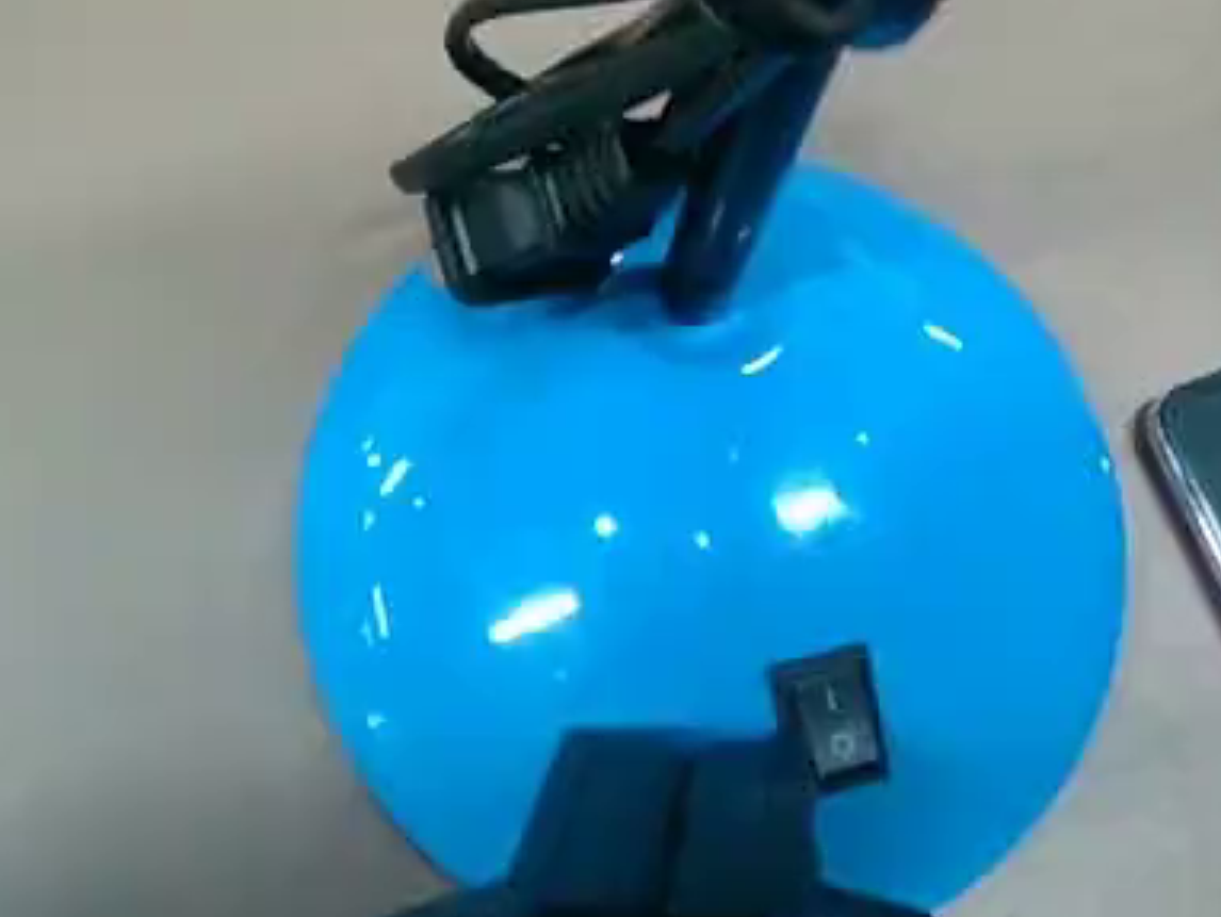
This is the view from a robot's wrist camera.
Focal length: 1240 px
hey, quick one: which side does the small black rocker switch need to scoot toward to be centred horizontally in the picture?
Left
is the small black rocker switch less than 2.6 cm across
Yes
